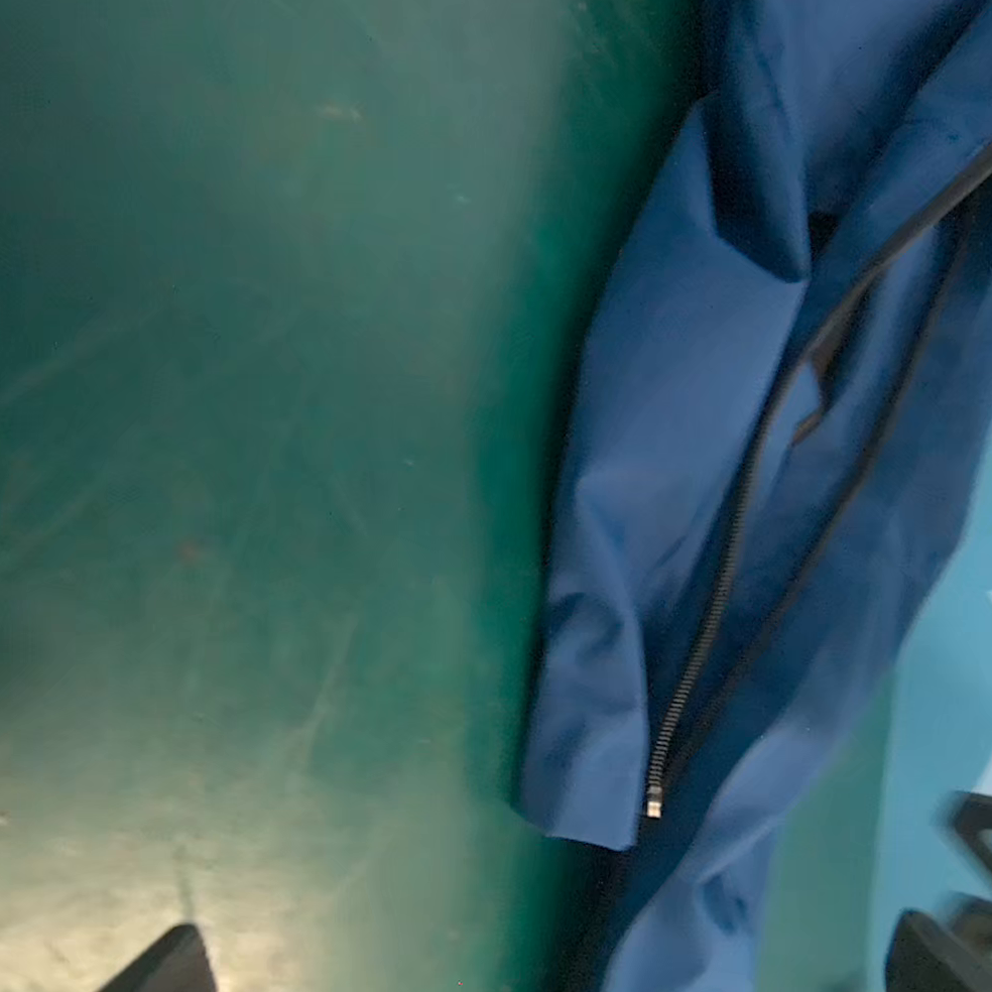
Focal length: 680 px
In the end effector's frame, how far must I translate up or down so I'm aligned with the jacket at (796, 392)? 22mm up
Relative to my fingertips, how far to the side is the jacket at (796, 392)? 98mm right
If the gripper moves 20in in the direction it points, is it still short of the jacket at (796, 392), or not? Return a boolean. false
